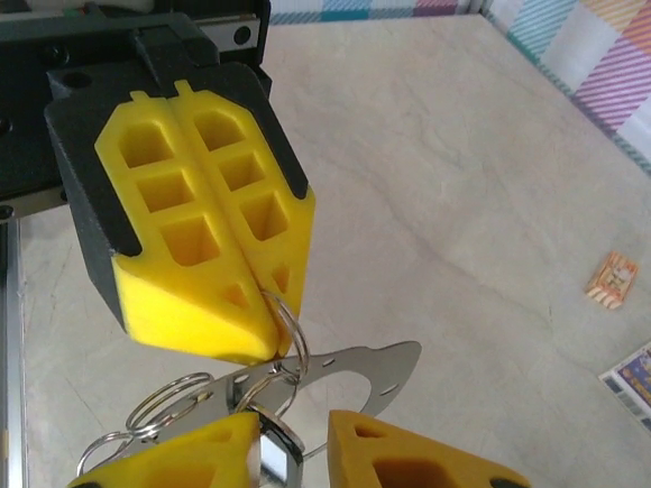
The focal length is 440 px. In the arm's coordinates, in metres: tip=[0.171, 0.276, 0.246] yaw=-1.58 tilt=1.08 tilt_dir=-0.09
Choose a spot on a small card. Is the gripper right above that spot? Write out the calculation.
Small card: at (633, 376)
Where the gripper would land: (279, 462)
Offset right in the image ≈ 0.317 m
Offset up in the image ≈ 0.113 m
Image right, in the arm's axes = (cos(yaw), sin(yaw)) = (cos(-1.58), sin(-1.58)) = (-0.009, -1.000)
Image up, in the arm's axes = (-sin(yaw), cos(yaw)) = (1.000, -0.009)
Move = offset right * image right + offset up * image up = 0.317 * (-0.009, -1.000) + 0.113 * (1.000, -0.009) = (0.110, -0.318) m
New position = tip + move = (0.171, 0.276) + (0.110, -0.318) = (0.281, -0.042) m
Distance to move = sqrt(0.110^2 + (-0.318)^2) = 0.336 m
Lined up (within 0.02 m)? 0.336 >= 0.02, so no
